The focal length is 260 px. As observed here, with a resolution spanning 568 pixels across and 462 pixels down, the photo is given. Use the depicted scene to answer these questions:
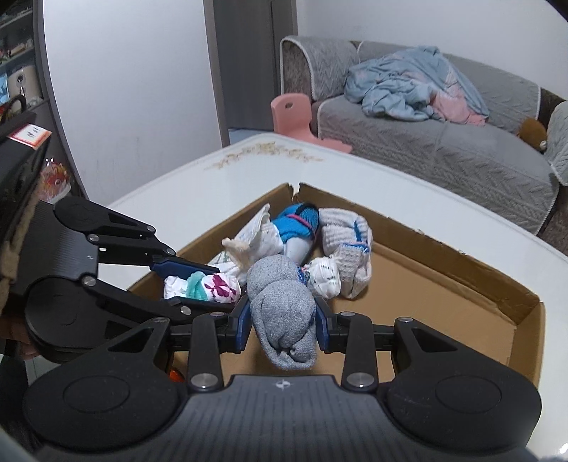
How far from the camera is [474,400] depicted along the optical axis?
0.131 feet

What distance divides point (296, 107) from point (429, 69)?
78.4 cm

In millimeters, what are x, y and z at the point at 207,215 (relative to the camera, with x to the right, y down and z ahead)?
(-104, -39, 364)

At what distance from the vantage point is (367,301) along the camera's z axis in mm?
234

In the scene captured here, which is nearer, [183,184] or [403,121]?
[183,184]

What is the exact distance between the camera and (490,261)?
0.852 ft

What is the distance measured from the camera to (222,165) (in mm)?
487

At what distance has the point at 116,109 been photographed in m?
0.925

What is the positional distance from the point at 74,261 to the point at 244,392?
0.433 feet

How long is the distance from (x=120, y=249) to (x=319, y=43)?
141.3 centimetres

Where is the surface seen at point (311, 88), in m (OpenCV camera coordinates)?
(0.147, -0.757, 1.131)

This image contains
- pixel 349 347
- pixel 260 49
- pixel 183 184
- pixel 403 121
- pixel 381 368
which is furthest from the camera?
pixel 260 49

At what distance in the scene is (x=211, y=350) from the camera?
0.072m

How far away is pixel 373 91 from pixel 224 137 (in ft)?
2.992

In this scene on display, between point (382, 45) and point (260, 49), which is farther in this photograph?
point (260, 49)

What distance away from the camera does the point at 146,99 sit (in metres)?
1.018

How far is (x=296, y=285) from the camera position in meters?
0.126

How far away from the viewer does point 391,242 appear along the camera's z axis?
0.877 feet

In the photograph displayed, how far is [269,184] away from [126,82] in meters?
1.062

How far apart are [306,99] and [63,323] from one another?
1.275 m

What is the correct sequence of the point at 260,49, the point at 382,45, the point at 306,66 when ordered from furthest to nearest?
1. the point at 260,49
2. the point at 382,45
3. the point at 306,66
